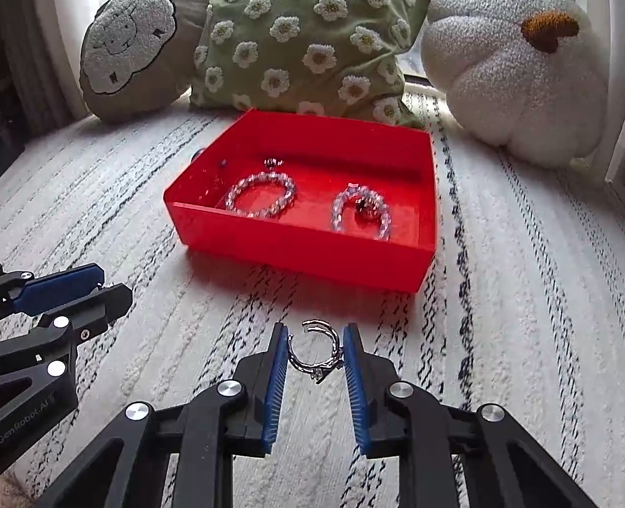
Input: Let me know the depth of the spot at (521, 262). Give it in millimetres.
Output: approximately 241 millimetres
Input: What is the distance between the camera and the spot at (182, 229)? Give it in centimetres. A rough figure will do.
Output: approximately 24 centimetres
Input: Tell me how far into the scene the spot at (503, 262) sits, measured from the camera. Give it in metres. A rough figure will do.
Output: approximately 0.24 metres
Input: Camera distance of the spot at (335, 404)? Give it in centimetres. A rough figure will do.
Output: approximately 17 centimetres
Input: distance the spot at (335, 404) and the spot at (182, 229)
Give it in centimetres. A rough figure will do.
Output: approximately 18 centimetres
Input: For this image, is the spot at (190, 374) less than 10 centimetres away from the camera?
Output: nope
